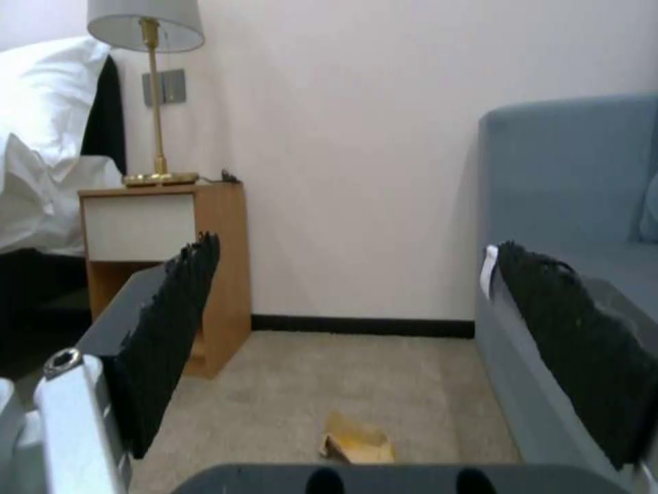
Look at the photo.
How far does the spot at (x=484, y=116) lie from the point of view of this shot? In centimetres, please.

100 centimeters, roughly.

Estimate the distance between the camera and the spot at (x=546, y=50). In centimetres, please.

That's 102 centimeters.

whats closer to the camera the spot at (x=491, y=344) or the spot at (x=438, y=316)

Looks like the spot at (x=491, y=344).

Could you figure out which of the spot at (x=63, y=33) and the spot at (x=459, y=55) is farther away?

The spot at (x=63, y=33) is farther.

